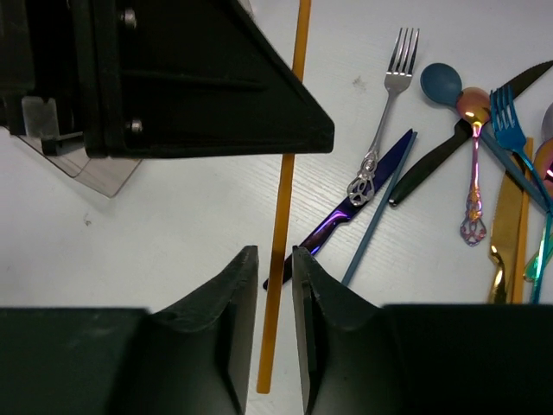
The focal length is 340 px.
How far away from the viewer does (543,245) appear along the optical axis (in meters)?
0.27

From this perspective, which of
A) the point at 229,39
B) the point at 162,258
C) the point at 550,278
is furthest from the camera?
the point at 162,258

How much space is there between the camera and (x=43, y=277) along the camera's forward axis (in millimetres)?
396

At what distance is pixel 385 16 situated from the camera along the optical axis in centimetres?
39.8

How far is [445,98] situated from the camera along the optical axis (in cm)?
33.4

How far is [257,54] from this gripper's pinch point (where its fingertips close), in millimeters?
80

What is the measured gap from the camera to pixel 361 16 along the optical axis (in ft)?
1.34

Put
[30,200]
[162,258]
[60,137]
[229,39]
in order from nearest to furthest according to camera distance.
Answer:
1. [60,137]
2. [229,39]
3. [162,258]
4. [30,200]

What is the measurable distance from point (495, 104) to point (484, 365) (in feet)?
1.17

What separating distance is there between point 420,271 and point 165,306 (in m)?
0.26

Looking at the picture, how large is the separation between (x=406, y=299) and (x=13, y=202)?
1.635 feet

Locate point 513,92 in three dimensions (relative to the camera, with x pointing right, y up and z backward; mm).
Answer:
(228, 108, -320)

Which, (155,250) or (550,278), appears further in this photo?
(155,250)

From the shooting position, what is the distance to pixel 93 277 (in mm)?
377

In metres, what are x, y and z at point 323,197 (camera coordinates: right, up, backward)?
(0.050, 0.009, -0.339)

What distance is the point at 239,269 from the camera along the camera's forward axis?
0.12 m

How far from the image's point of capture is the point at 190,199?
14.95 inches

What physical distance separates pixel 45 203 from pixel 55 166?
0.05 m

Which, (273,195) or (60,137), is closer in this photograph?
(60,137)

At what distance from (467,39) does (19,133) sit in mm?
419

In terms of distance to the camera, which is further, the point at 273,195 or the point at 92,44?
the point at 273,195

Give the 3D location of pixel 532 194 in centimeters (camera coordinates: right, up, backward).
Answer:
(21.8, 1.0, -28.3)

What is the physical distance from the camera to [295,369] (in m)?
0.29

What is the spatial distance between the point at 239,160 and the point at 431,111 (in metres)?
0.21

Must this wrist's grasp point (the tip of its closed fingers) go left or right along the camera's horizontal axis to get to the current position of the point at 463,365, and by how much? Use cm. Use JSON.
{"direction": "right", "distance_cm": 1.9}

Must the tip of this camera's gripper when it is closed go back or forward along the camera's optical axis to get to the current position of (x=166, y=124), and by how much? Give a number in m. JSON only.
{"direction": "back", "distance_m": 0.041}

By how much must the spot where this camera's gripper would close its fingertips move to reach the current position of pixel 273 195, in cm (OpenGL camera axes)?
(0.0, 3.1, -20.6)
